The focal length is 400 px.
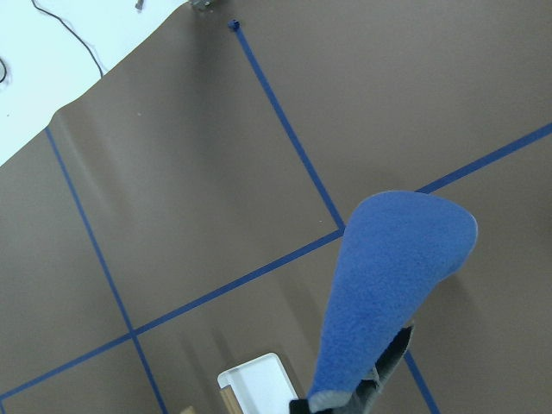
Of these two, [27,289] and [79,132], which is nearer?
[79,132]

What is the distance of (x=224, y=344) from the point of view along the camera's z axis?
59.5cm

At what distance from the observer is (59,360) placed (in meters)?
0.733

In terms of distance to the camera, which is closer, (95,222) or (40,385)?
(95,222)

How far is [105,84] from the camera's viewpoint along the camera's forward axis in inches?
25.87

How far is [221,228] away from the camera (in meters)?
0.588

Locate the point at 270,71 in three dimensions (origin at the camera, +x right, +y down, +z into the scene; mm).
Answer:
(-9, -184, 545)

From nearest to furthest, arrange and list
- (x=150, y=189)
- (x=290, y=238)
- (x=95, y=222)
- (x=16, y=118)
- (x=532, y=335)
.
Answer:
1. (x=532, y=335)
2. (x=290, y=238)
3. (x=150, y=189)
4. (x=95, y=222)
5. (x=16, y=118)

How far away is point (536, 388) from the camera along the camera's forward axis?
441mm

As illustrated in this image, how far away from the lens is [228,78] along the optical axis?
1.870 ft

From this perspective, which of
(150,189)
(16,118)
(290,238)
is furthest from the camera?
(16,118)

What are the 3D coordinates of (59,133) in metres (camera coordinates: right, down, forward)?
(-0.383, -0.128, 0.703)

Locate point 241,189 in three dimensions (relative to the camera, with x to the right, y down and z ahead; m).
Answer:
(-0.050, -0.024, 0.572)

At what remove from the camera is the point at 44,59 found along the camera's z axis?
2.803 feet

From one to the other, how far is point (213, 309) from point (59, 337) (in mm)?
340

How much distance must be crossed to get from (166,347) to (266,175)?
1.060 ft

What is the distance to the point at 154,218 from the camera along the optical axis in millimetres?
634

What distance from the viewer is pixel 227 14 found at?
0.565 metres

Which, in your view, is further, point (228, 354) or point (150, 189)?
point (150, 189)

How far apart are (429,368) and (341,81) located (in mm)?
372

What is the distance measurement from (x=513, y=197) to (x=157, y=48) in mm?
532

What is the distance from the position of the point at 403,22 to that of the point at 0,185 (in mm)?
771

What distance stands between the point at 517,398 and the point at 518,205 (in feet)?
0.716
